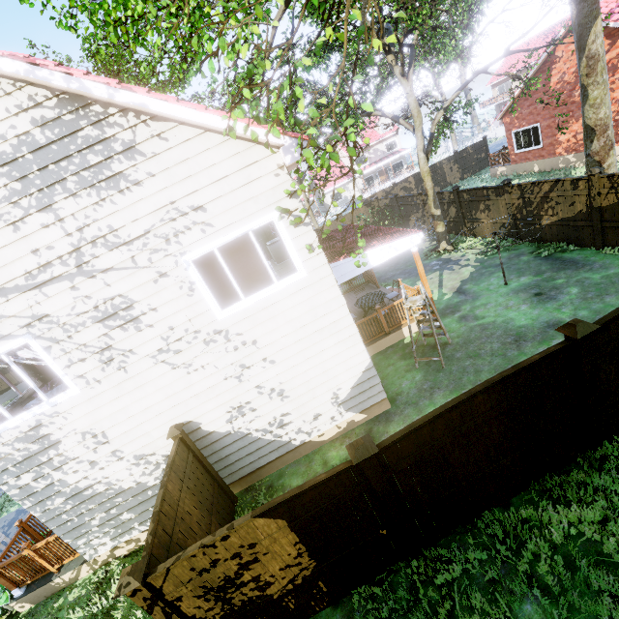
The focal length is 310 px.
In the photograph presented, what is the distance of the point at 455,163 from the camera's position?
88.4 ft

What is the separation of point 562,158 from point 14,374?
180ft

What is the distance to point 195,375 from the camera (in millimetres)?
6480

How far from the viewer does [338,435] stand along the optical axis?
25.5 feet

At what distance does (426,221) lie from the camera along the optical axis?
1855 centimetres

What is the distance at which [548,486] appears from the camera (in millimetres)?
4938

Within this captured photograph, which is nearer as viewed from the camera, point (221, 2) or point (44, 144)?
point (221, 2)

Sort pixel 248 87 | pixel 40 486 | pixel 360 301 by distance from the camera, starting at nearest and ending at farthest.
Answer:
pixel 248 87 < pixel 40 486 < pixel 360 301

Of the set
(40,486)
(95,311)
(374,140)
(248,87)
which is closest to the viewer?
(248,87)

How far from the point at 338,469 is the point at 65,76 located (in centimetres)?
672

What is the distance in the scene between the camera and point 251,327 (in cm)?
643

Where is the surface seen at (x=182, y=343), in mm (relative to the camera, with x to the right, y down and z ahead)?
(-2557, 690, 6223)

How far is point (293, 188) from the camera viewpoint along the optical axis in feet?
18.6

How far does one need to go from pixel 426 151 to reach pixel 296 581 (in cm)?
1495

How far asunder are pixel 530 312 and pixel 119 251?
10.2m

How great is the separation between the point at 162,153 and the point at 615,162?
626 inches

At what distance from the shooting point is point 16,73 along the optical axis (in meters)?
4.34

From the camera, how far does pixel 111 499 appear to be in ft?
22.6

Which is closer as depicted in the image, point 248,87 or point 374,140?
point 248,87

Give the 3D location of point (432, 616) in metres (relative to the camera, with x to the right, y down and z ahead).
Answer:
(1.69, 4.21, 4.24)

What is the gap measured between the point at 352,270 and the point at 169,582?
7264mm

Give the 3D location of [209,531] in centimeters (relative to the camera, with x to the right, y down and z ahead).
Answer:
(-188, 417, 582)

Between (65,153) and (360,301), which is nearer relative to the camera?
(65,153)
